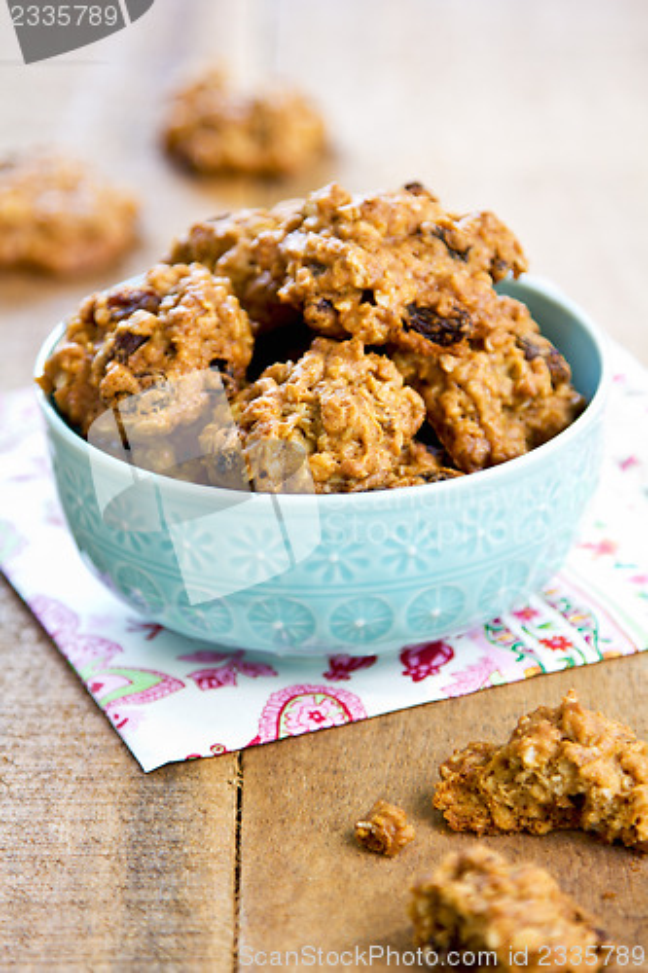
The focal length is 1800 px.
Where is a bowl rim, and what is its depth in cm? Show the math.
Pixel: (392, 493)
Opposite edges: (72, 446), (606, 399)
Apparent span = sqrt((606 - 72)**2 + (446 - 399)**2) = 536 px
Physical span ~ 13.8 cm
Depth = focal length * physical span / apparent span = 1800 * 13.8 / 536 = 46.3 cm
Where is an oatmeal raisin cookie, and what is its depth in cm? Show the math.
Pixel: (396, 269)
Opposite edges: (281, 255), (520, 271)
Apparent span = sqrt((520 - 281)**2 + (271 - 255)**2) = 240 px
Physical span ~ 6.1 cm
Depth = focal length * physical span / apparent span = 1800 * 6.1 / 240 = 45.8 cm
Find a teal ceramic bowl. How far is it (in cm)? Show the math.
Pixel: (341, 536)
Opposite edges: (92, 567), (590, 493)
Apparent span = sqrt((590 - 92)**2 + (567 - 493)**2) = 503 px
Physical span ~ 12.8 cm
Depth = focal length * physical span / apparent span = 1800 * 12.8 / 503 = 45.8 cm
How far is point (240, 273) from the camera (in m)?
0.477
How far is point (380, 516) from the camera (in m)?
0.440
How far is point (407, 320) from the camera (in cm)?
45.9
